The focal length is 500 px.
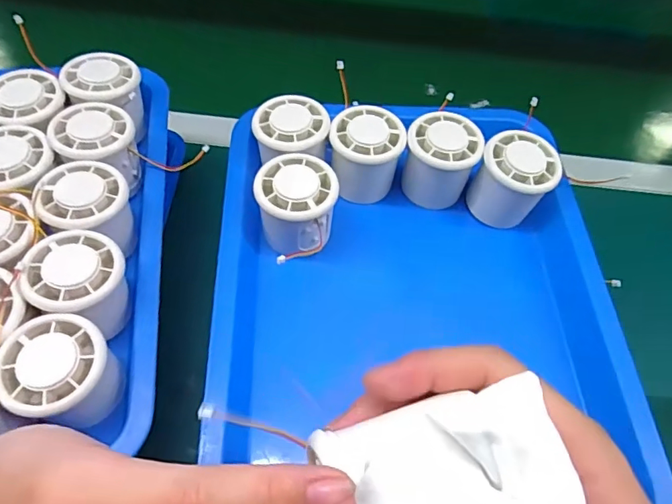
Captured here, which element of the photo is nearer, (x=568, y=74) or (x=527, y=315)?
(x=527, y=315)

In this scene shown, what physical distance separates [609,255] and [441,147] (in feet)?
0.866

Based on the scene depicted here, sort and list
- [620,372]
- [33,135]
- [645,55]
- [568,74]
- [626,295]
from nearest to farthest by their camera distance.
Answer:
[620,372]
[33,135]
[626,295]
[645,55]
[568,74]

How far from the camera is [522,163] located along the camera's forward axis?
36.0 cm

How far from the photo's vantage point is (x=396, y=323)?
38.9 centimetres

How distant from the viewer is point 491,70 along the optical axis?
1.185 meters

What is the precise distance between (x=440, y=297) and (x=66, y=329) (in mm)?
261

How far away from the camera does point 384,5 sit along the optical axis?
1.214 m

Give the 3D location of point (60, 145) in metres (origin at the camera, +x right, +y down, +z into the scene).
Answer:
(-0.191, -0.074, 0.350)

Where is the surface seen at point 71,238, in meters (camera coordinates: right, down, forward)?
(-0.165, -0.009, 0.313)

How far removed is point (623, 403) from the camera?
0.993 ft

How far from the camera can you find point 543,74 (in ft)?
3.795

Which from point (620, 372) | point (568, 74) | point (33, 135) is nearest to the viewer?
point (620, 372)

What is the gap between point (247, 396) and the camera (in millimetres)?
313

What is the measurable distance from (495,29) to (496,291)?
0.970 metres

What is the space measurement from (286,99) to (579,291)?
25.6 cm

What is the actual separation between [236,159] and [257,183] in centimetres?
5.4

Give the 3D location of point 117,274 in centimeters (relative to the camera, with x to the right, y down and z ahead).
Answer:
(-13.3, 1.4, 30.5)

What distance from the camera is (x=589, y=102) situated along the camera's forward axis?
1.134 metres

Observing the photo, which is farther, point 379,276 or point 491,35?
point 491,35

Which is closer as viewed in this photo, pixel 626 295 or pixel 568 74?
pixel 626 295

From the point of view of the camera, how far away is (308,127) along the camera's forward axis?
370mm

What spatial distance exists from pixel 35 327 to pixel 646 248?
1.740ft
